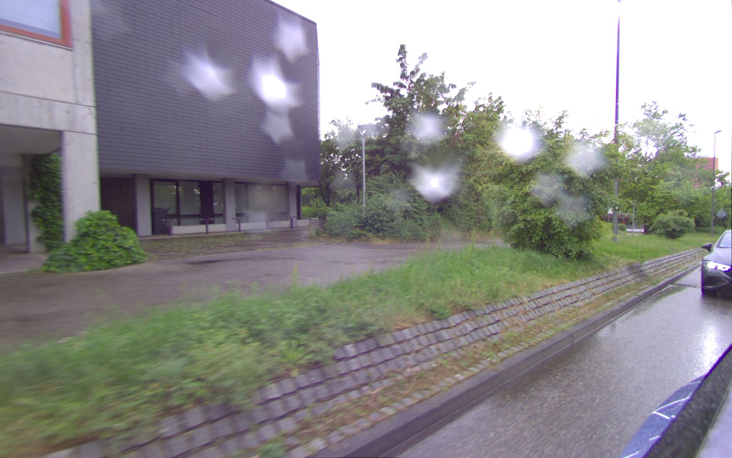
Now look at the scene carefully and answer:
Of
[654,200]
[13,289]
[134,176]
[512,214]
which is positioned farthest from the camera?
[654,200]

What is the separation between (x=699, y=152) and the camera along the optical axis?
132ft

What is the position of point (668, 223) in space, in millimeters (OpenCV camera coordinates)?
(17830, -58, 21991)

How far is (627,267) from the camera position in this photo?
9.35 metres

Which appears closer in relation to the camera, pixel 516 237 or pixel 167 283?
pixel 167 283

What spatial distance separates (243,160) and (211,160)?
4.95 ft

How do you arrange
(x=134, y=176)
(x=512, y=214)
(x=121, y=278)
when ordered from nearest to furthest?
1. (x=121, y=278)
2. (x=512, y=214)
3. (x=134, y=176)

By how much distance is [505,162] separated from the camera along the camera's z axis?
359 inches

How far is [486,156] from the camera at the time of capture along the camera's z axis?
9.85 m

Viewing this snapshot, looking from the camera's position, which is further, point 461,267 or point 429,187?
point 429,187

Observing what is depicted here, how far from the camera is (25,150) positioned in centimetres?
913

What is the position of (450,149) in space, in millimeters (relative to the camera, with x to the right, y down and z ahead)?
(3747, -3035, 15787)

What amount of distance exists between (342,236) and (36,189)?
8.64 metres

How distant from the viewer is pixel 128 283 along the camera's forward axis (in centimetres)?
560

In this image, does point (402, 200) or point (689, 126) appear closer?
point (402, 200)

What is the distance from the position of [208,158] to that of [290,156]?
4.16 metres

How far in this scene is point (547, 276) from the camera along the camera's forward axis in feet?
22.1

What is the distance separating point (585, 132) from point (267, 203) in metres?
17.0

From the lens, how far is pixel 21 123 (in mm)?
6492

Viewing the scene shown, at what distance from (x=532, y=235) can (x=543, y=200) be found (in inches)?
46.4

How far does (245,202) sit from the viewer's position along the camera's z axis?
21191 millimetres

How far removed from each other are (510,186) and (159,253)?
8.87 meters

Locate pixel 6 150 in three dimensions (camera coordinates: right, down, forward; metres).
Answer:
(-8.50, -1.71, 9.08)
